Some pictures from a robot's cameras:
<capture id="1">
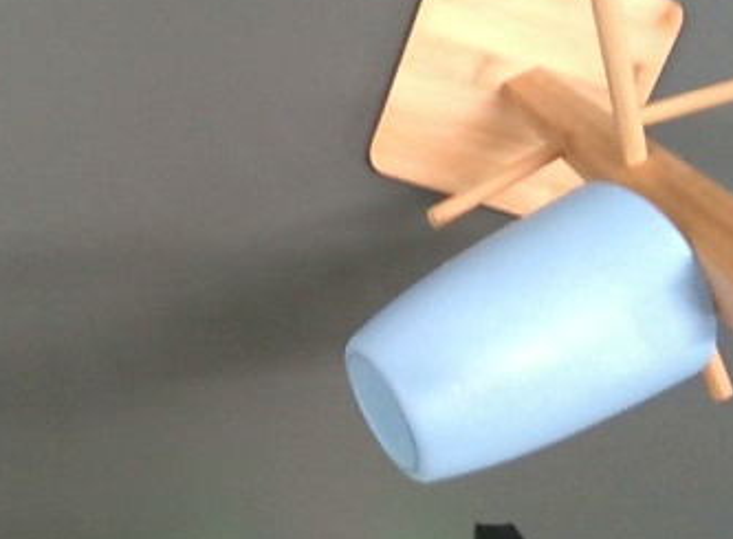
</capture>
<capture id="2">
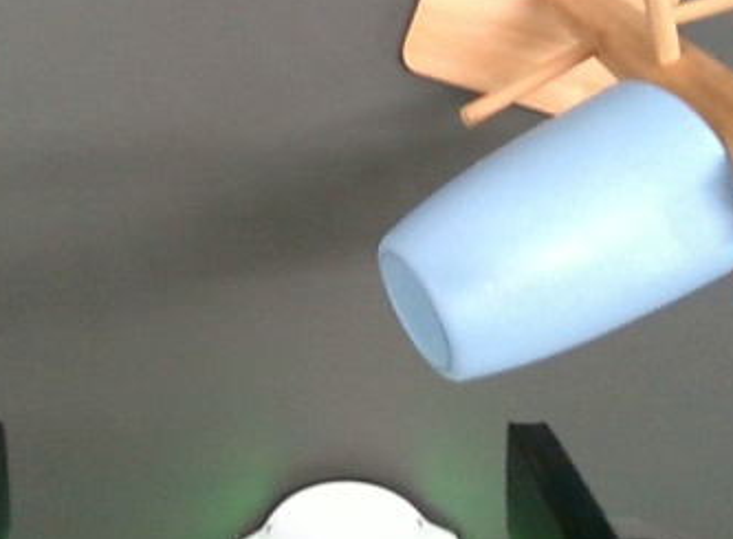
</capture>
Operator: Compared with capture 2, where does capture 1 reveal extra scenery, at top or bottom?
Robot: Top
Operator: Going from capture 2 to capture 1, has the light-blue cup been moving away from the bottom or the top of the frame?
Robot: The top
